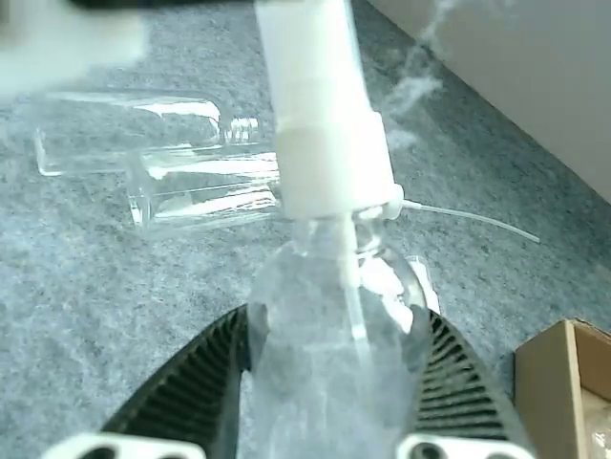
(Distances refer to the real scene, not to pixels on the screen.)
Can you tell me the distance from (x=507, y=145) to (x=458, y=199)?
118 millimetres

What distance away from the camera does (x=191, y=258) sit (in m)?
0.214

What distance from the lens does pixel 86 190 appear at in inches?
8.47

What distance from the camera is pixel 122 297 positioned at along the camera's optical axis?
190 mm

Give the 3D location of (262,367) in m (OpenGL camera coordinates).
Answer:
(-0.014, -0.034, -0.108)

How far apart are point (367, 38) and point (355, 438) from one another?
407mm

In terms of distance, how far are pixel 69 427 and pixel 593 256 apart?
1.202 ft

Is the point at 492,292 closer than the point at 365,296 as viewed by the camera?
No

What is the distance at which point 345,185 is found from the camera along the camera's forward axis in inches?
3.44

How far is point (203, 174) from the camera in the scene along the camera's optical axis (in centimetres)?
24.8

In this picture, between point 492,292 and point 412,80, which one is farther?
point 412,80

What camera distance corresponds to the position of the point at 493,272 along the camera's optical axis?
290mm

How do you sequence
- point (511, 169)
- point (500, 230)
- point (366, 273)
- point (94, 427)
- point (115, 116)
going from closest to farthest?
1. point (366, 273)
2. point (94, 427)
3. point (115, 116)
4. point (500, 230)
5. point (511, 169)

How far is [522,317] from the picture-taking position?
0.900ft

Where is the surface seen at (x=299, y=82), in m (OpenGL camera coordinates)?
(-0.004, 0.030, -0.088)

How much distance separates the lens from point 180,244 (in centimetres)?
21.6

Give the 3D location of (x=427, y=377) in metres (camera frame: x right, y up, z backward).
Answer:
(0.025, -0.033, -0.097)

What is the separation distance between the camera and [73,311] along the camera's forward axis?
18.0cm

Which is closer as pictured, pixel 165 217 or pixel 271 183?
pixel 165 217

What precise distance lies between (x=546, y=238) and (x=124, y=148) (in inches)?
12.01

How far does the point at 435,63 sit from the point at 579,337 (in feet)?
1.052

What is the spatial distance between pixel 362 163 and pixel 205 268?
0.144 meters

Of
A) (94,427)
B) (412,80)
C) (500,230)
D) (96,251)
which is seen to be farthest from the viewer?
(412,80)
